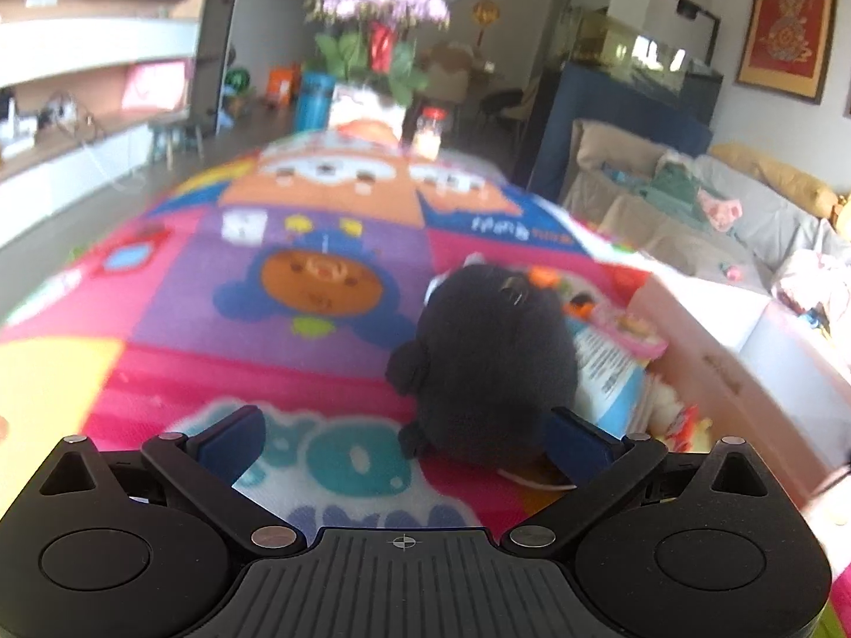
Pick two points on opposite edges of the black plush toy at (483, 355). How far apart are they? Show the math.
Real size: about 7.8 cm
Edge pixels: (472, 463), (494, 266)
Size in the image = sqrt((494 - 472)^2 + (463 - 266)^2) = 198 px
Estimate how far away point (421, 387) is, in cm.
16.4
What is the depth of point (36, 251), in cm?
108.1
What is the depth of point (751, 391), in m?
0.174
